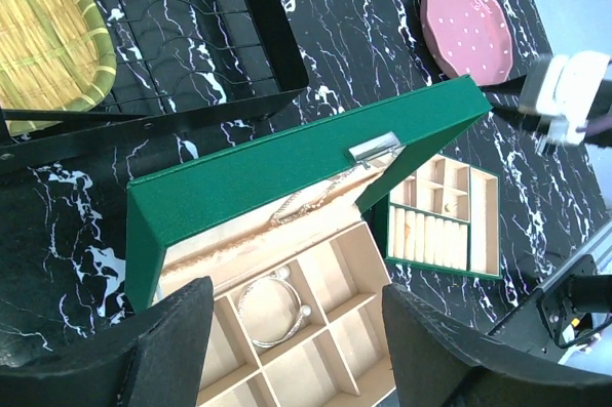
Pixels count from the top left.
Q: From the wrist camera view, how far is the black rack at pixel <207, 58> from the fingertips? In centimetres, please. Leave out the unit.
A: 34.1
